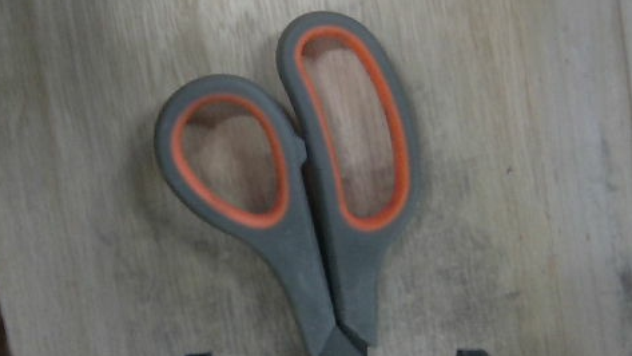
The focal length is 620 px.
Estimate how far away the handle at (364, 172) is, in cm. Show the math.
Real size ≈ 3.4 cm
Opposite edges: (311, 185), (415, 160)
Size in pixels = √((415 − 311)² + (185 − 160)²) = 107 px
Distance from the camera = focal length × real size / size in pixels = 620 × 3.4 / 107 = 19.7 cm
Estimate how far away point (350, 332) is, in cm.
19.9
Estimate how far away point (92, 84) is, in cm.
19.3
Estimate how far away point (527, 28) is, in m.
0.197
